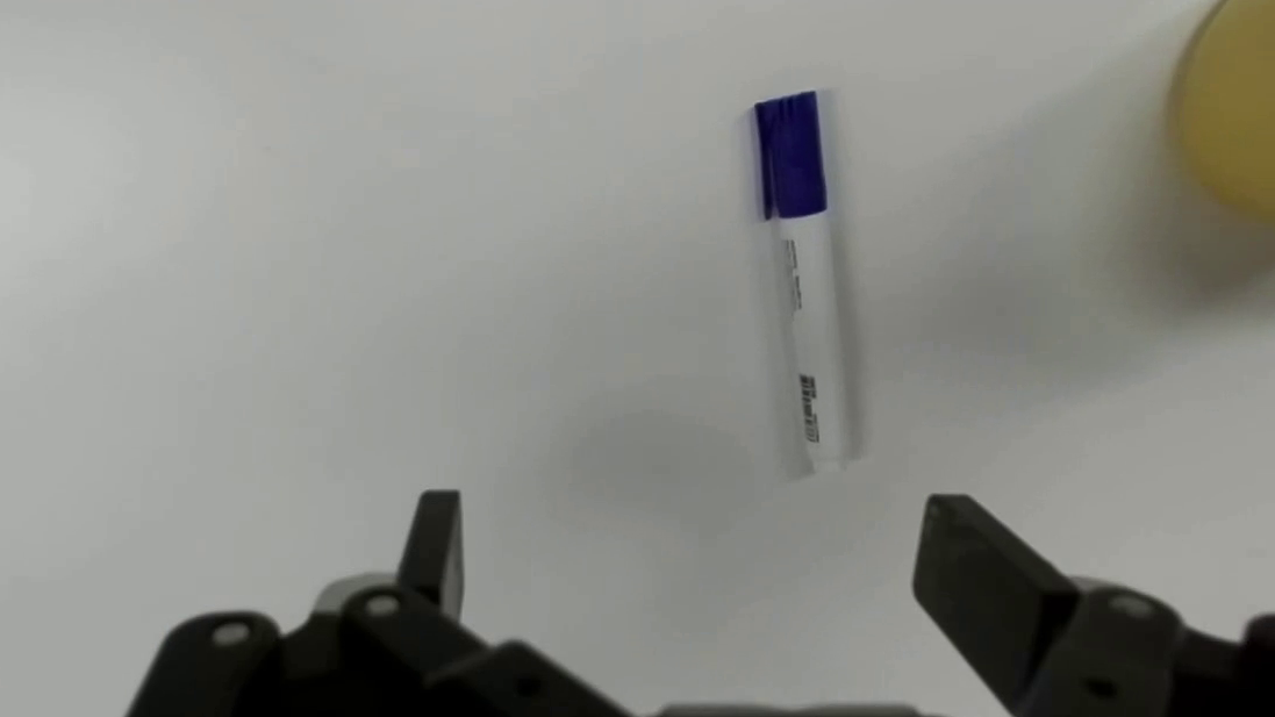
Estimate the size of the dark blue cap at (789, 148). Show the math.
Physical size ≈ 3.7 cm
Edge pixels: (784, 98), (796, 217)
Size in pixels = √((796 − 784)² + (217 − 98)²) = 120 px
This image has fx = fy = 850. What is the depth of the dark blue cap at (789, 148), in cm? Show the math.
Depth = focal length × physical size / size in pixels = 850 × 3.7 / 120 = 26.2 cm
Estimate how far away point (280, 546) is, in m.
0.36
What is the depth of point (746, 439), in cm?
32.4
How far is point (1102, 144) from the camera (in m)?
0.28
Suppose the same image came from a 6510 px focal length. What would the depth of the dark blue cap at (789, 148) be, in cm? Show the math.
Depth = focal length × physical size / size in pixels = 6510 × 3.7 / 120 = 200.7 cm
